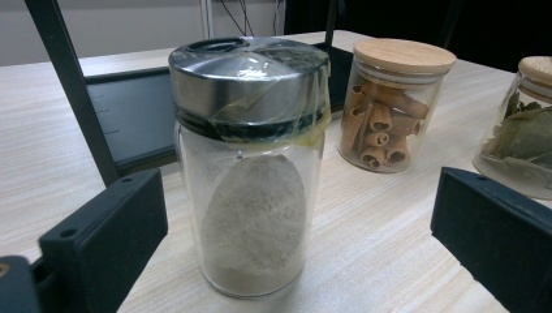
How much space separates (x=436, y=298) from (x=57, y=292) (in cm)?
15.8

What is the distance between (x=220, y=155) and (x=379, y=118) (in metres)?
0.146

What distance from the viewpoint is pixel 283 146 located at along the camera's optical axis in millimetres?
93

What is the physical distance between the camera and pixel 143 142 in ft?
0.779

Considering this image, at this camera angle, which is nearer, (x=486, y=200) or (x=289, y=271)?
(x=486, y=200)

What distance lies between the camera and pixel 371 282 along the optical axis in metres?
0.148

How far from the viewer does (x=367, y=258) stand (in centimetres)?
16.0

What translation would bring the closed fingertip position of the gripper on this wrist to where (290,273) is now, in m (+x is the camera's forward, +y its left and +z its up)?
(0.025, 0.002, -0.050)

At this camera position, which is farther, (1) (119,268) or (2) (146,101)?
(2) (146,101)

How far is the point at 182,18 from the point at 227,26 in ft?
1.010

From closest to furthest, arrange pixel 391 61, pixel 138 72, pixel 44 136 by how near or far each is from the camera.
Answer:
pixel 391 61 → pixel 44 136 → pixel 138 72

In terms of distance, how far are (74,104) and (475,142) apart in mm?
331

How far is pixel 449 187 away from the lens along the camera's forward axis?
85 mm

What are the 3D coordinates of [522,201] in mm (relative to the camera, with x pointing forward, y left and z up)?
(68, -60, -11)

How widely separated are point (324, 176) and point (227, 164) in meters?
0.140

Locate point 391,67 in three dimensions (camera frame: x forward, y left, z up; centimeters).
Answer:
(17.9, -7.3, 5.7)

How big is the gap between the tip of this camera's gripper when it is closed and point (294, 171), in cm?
1.3

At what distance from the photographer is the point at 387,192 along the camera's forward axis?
20.9 centimetres

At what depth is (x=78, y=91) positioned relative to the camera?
0.160 meters

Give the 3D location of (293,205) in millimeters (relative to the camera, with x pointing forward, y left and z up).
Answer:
(110, -7, -19)

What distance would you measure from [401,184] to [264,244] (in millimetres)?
144

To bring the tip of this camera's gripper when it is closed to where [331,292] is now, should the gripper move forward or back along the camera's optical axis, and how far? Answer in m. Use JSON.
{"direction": "forward", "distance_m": 0.029}

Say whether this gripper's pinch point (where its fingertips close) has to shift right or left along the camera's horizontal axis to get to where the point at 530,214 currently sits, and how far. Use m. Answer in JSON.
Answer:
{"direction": "right", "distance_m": 0.047}

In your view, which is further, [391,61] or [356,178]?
[356,178]

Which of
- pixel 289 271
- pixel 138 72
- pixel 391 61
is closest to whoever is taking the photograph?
pixel 289 271

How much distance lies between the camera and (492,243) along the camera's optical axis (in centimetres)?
7.0

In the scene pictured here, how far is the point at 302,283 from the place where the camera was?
5.76 inches
